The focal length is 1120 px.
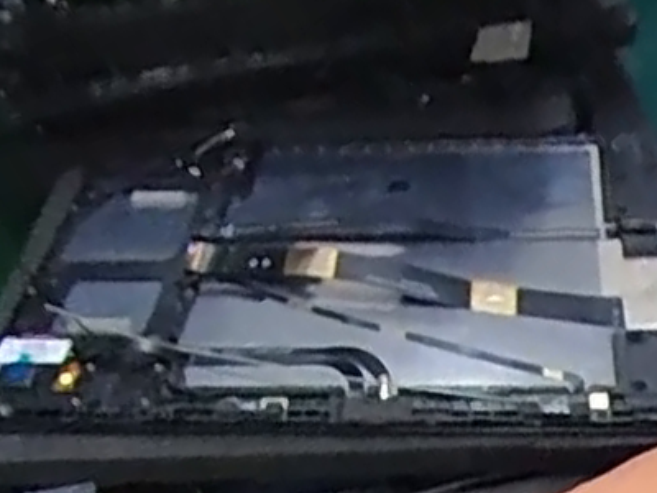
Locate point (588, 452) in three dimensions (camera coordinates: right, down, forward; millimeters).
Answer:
(74, 59, 314)

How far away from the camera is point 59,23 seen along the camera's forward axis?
0.427 m

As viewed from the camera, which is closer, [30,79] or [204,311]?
[204,311]

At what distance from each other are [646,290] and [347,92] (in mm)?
158

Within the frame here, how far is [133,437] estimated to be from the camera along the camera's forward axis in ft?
1.106

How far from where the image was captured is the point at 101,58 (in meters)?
0.431

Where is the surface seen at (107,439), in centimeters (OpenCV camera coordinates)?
(-6.4, 5.6, 33.8)

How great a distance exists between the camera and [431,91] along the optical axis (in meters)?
0.461

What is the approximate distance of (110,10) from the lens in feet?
1.391

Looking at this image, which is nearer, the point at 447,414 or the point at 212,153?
the point at 447,414

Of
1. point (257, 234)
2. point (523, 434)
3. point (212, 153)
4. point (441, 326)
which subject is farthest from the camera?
point (212, 153)

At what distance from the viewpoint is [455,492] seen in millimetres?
321

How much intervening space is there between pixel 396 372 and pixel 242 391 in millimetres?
46

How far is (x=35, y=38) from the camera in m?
0.425

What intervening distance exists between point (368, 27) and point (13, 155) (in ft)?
0.498

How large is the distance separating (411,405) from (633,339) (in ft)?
0.233

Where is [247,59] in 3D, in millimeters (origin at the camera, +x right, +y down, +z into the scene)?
(-31, -72, 439)

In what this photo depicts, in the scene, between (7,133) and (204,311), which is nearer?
(204,311)

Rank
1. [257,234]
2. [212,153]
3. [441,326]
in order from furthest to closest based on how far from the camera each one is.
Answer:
[212,153], [257,234], [441,326]

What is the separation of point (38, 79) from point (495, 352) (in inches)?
8.04

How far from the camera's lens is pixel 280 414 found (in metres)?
0.333

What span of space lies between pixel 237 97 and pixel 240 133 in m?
0.014

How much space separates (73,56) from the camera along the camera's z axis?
16.88 inches
